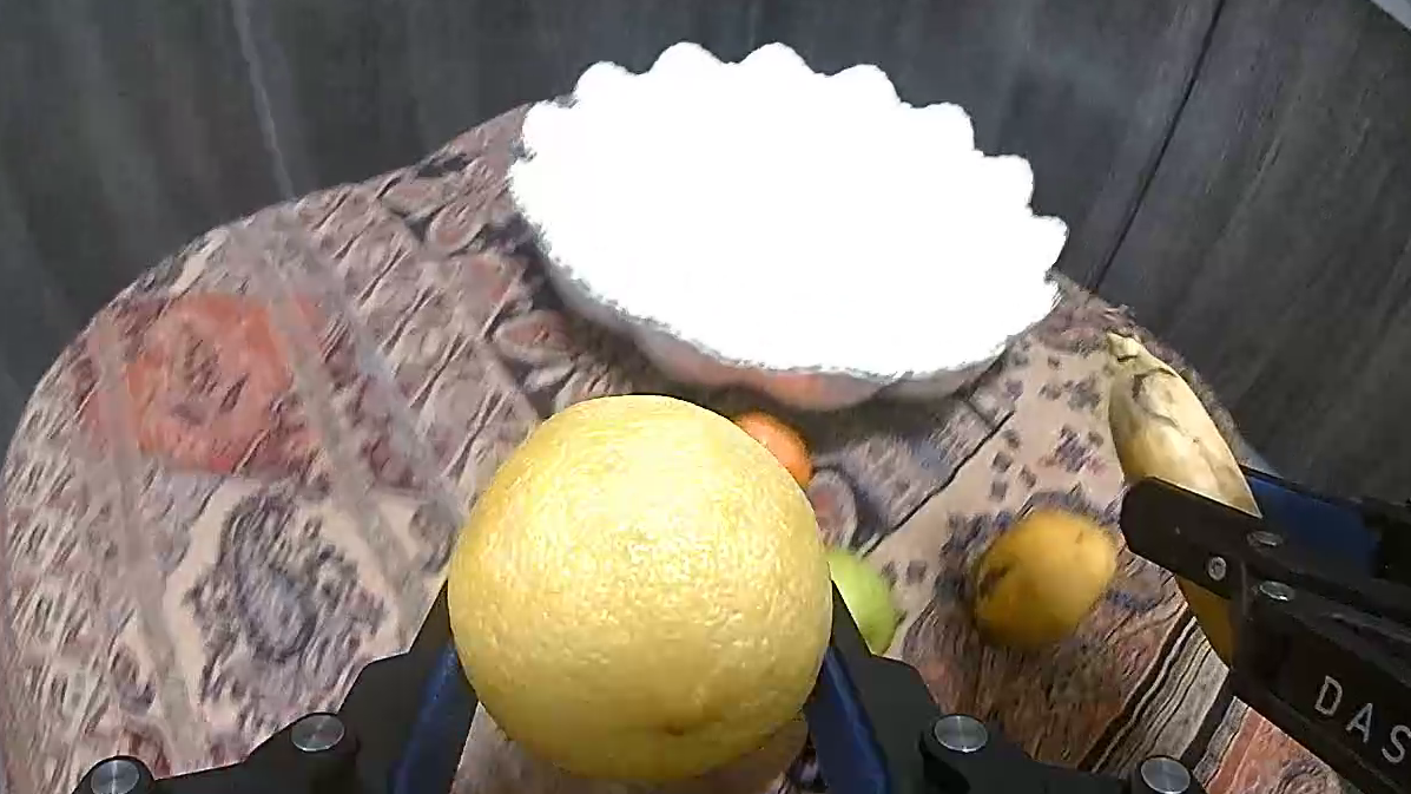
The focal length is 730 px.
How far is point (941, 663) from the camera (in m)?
0.25
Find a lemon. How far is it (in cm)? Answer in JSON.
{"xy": [635, 569], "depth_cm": 8.2}
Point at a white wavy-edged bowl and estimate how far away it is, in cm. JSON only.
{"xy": [793, 234], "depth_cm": 40.5}
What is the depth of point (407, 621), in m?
0.25
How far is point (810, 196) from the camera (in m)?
0.43
